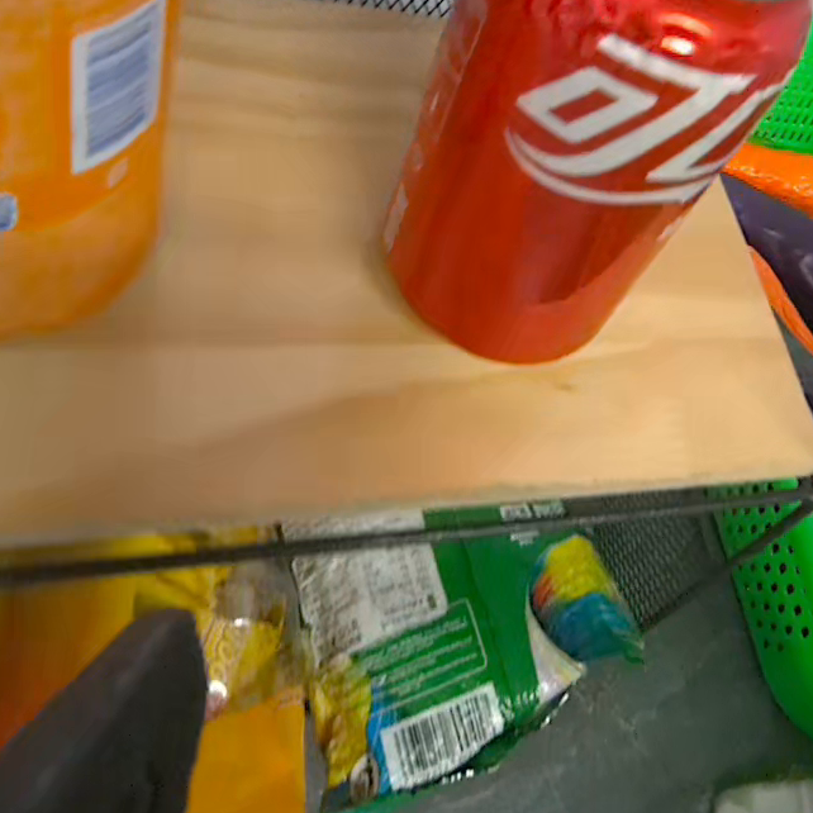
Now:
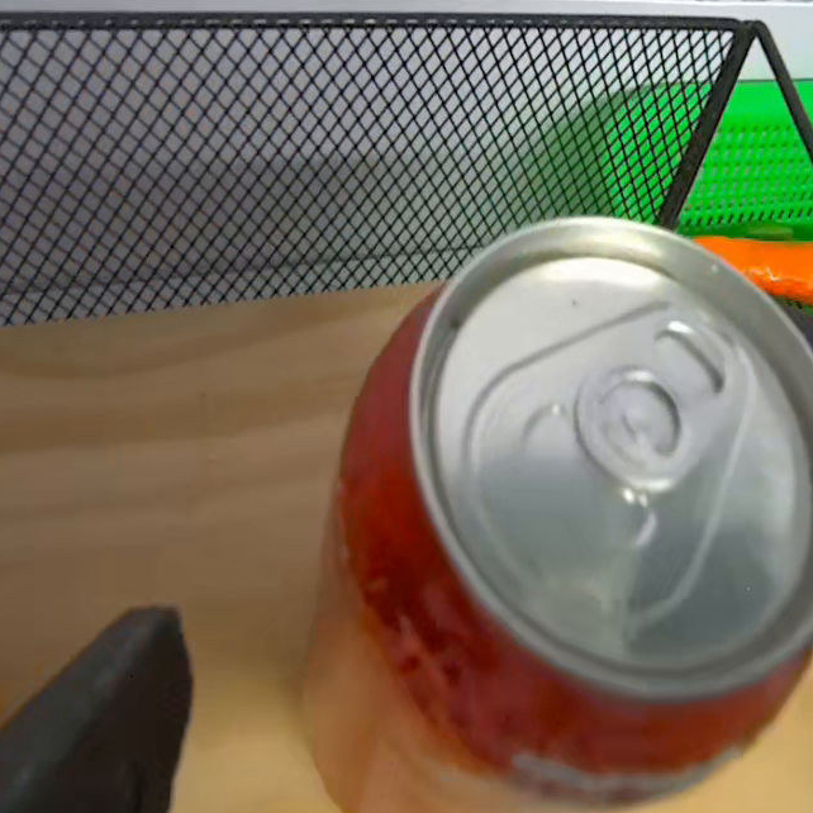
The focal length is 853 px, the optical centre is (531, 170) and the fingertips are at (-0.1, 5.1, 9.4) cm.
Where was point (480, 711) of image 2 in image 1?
[588, 17]
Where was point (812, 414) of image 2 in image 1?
out of view
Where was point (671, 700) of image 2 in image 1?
out of view
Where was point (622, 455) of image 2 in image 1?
out of view
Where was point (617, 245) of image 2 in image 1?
out of view
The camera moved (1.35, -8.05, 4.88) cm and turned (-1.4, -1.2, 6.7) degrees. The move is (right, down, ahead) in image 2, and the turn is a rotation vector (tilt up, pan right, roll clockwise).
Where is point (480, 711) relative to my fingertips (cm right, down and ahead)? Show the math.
In image 1: (588, 17)
Lens distortion: small
Without the rotation = (588, 17) rotated by (1.4, 1.2, -6.7) degrees = (587, -11)
Parallax in y = -11 - 711 = -722 px
Pixels from centre = -11 - 170 = -181 px
Depth = (focal length · move down - pixels from centre · move ahead) / parallax = (853 · (-8.05) - (-181) · 4.88) / (-722) = (-6866.65 - (-883.28)) / (-722) = -5983.37 / (-722) = 8.3 cm
Right of the camera ≈ -0.5 cm
Down from the camera ≈ 4.9 cm
Offset = (right, down, depth) - fingertips = (-0.5, 4.9, 8.3) - (-0.1, 5.1, 9.4) = (-0.4, -0.2, -1.1) cm
Would closing now pinch that exact spot? yes
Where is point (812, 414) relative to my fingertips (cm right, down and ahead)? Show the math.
In image 1: out of view, so can't triangulate
Depth ≈ 10.3 cm
Right of the camera = (x - centre x) · depth / focal length = (812 - 531) · 10.3 / 853 = 3.4 cm
Down from the camera = (y - centre y) · depth / focal length = (414 - 170) · 10.3 / 853 = 2.9 cm
Offset = (right, down, depth) - fingertips = (3.4, 2.9, 10.3) - (-0.1, 5.1, 9.4) = (3.5, -2.2, 0.9) cm
Would closing now pinch that exact spot? no
